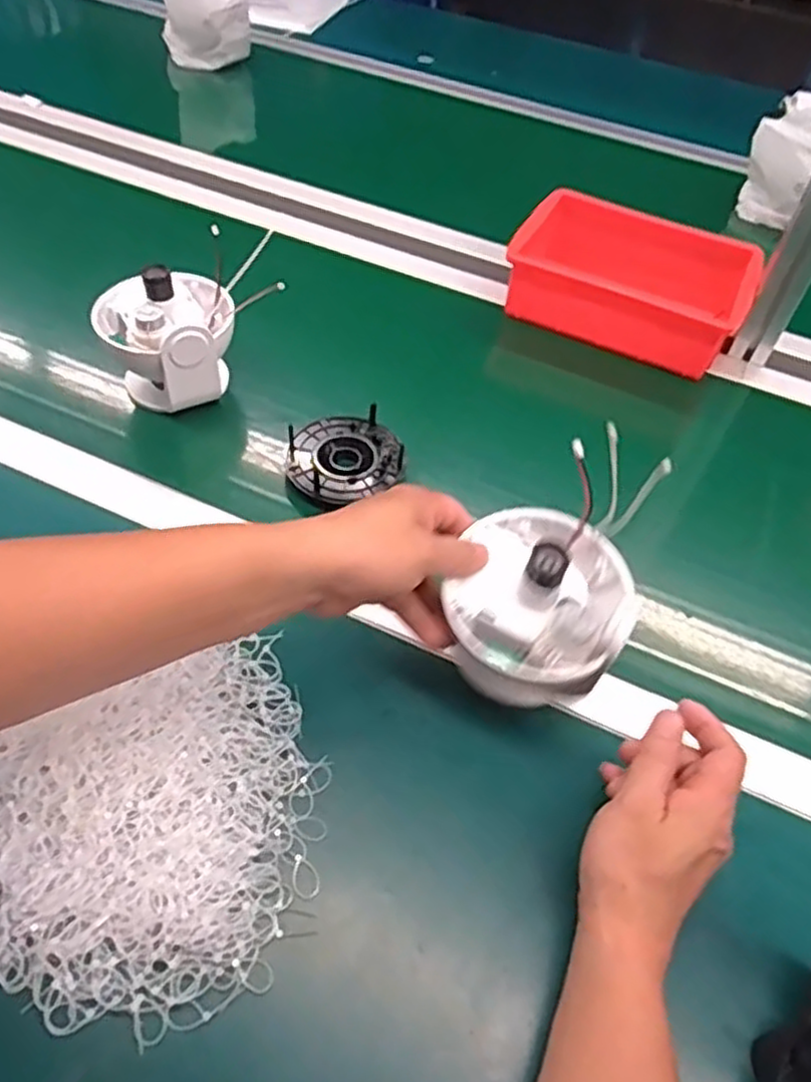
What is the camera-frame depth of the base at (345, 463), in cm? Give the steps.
Opposite edges: (285, 476), (403, 444)
Actual span across the line of sight ≈ 10.5 cm
Apparent span = √((403 − 285)² + (476 − 444)²) = 122 px
Focal length ≈ 740 px
Depth = focal length × actual span / apparent span = 740 × 10.5 / 122 = 63.7 cm
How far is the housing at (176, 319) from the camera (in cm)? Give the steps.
Opposite edges: (124, 386), (285, 285)
Actual span across the line of sight ≈ 17.1 cm
Apparent span = √((285 − 124)² + (386 − 285)²) = 190 px
Depth = focal length × actual span / apparent span = 740 × 17.1 / 190 = 66.6 cm
